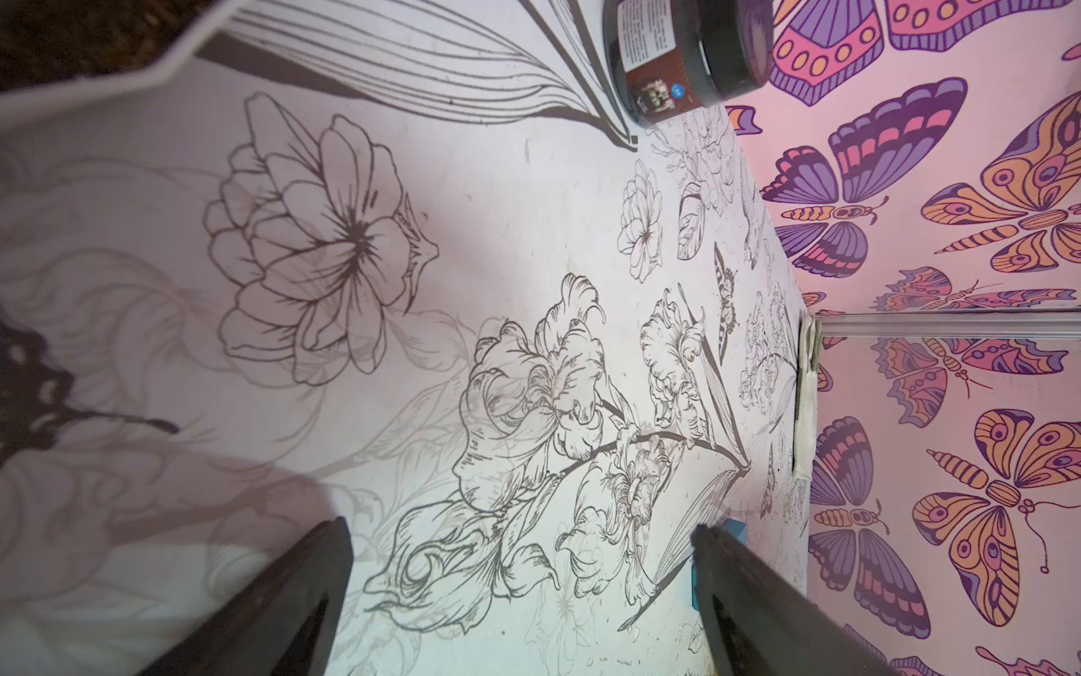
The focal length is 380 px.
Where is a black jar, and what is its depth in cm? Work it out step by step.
Location: (696, 48)
Edge pixels: (608, 63), (771, 63)
Span in the image = 771 − 608 = 163 px
Real span ≈ 7.6 cm
Distance from the camera = focal length × real span ÷ span in the image = 380 × 7.6 ÷ 163 = 17.7 cm
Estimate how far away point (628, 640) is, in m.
0.206
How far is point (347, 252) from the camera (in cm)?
9.7
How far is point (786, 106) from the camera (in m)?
0.354
